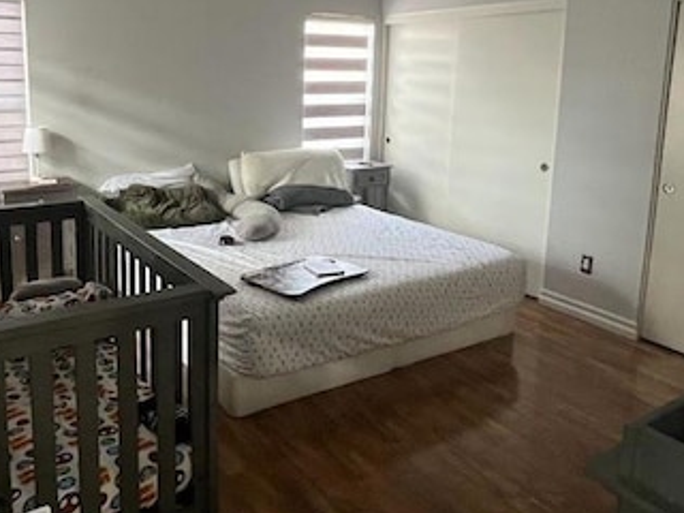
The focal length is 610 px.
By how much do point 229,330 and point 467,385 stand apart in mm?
1276

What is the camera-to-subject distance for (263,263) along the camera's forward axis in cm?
333

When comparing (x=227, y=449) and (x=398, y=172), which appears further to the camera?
(x=398, y=172)

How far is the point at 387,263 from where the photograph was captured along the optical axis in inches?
135

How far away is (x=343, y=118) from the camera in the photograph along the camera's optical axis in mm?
5444

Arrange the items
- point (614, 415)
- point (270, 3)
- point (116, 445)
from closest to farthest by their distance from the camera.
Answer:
point (116, 445) → point (614, 415) → point (270, 3)

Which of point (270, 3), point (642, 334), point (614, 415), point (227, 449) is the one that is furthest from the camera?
point (270, 3)

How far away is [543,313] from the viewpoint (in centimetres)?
432

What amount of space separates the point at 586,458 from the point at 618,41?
2414mm

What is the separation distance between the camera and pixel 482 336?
372cm

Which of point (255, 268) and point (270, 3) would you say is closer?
point (255, 268)

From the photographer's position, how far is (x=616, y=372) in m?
3.55

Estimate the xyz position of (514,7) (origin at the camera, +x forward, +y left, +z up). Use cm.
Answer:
(421, -120, 177)

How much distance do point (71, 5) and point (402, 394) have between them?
3.28 metres

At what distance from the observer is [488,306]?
3.58 metres

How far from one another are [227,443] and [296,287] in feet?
2.43

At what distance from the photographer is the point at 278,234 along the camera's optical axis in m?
3.84

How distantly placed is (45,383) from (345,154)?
4333 mm

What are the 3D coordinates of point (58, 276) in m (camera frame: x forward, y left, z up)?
(2.83, 1.37, -0.09)

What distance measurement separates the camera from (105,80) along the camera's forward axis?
4090 mm

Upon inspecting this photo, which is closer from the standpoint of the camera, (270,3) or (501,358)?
(501,358)

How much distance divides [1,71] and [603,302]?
13.9 ft

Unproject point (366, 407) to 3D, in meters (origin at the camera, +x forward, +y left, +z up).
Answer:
(3.01, -0.09, -0.68)
